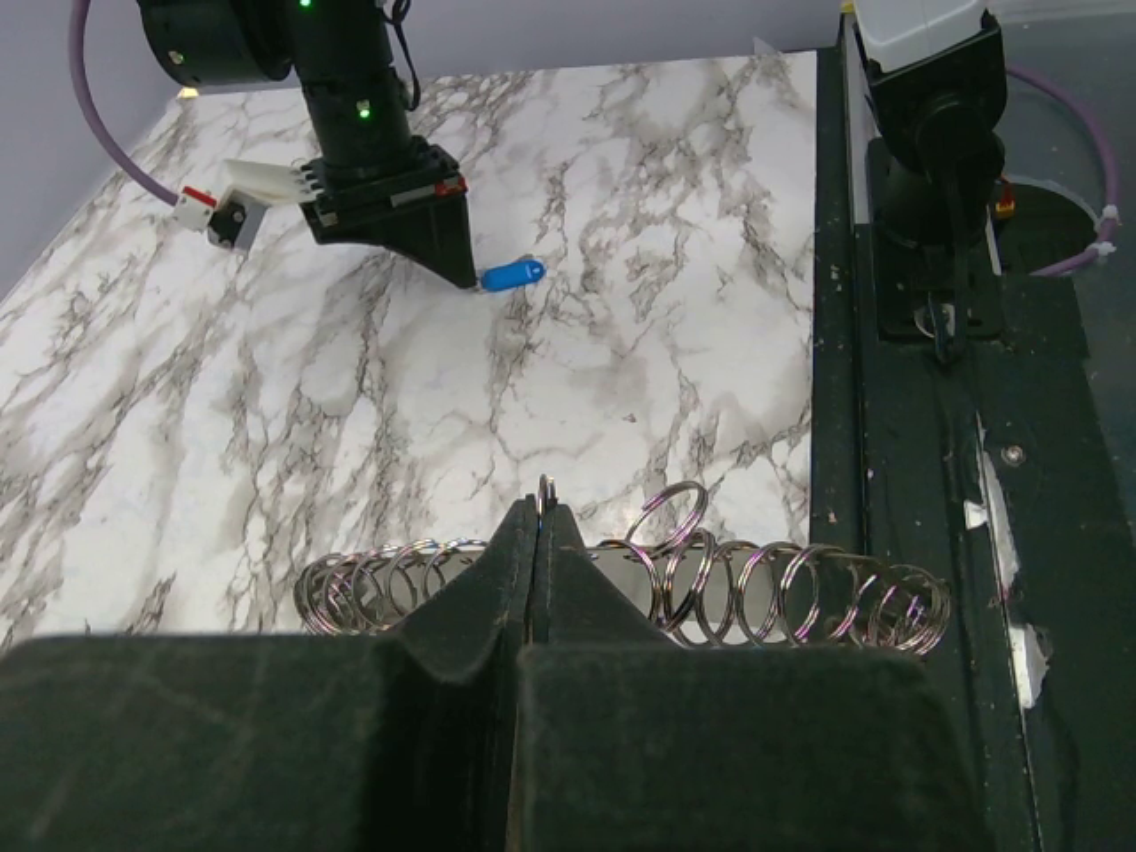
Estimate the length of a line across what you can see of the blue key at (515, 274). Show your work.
True span ~ 5.1 cm
Edge pixels: (479, 285), (544, 266)
Apparent span = sqrt((544 - 479)**2 + (285 - 266)**2) = 68 px
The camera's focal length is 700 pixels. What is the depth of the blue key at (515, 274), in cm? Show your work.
Distance = focal length * true span / apparent span = 700 * 5.1 / 68 = 52.5 cm
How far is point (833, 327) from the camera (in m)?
0.450
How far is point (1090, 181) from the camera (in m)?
0.477
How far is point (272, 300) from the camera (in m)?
0.562
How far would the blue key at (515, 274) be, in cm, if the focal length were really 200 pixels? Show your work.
Distance = focal length * true span / apparent span = 200 * 5.1 / 68 = 15.0 cm
